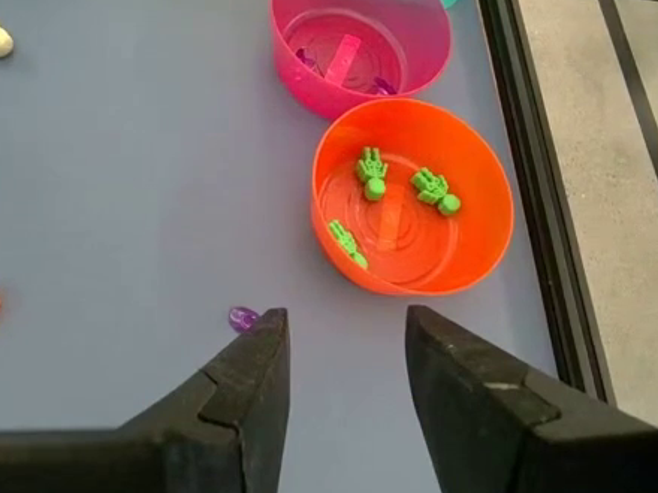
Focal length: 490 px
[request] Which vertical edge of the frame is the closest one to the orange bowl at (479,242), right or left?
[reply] Right
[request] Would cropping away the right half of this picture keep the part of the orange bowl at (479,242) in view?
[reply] No
